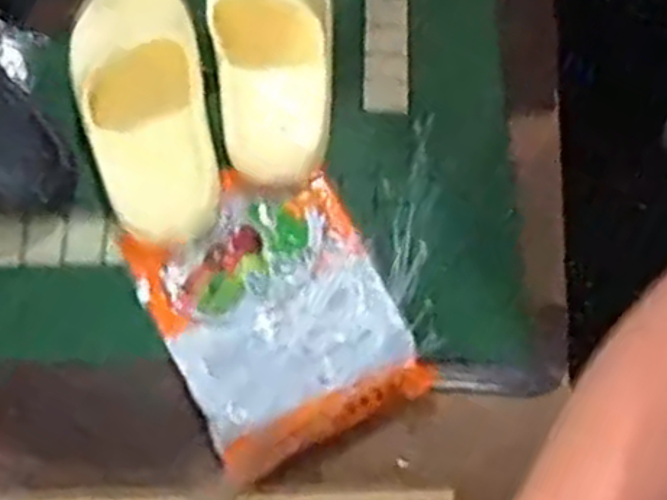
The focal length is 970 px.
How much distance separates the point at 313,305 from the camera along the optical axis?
0.774 m

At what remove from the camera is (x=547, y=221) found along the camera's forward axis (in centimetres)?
81.1

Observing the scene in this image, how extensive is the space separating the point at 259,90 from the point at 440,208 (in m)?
0.189

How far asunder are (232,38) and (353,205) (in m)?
0.178

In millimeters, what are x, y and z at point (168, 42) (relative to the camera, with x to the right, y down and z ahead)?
(-136, -174, 837)

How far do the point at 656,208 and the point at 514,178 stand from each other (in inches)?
12.87

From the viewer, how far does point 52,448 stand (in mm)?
749

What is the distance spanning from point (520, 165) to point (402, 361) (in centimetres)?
21.4

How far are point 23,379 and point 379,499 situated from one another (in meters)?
0.294

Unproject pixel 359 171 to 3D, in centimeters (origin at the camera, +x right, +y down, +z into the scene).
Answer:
(2.2, -6.6, 81.2)

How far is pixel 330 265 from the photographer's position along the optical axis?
0.786 m

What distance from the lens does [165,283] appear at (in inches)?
30.68

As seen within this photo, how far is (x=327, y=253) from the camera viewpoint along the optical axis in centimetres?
79.1

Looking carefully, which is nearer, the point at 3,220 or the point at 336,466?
the point at 336,466

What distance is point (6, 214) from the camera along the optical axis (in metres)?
0.819

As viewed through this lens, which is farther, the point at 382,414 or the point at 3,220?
the point at 3,220

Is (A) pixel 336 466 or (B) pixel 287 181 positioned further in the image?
(B) pixel 287 181

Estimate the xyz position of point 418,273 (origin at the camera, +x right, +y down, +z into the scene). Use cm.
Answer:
(6.8, 1.9, 77.0)

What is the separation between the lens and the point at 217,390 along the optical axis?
0.738 metres

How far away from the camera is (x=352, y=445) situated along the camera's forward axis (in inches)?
28.02

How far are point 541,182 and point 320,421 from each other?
289 mm
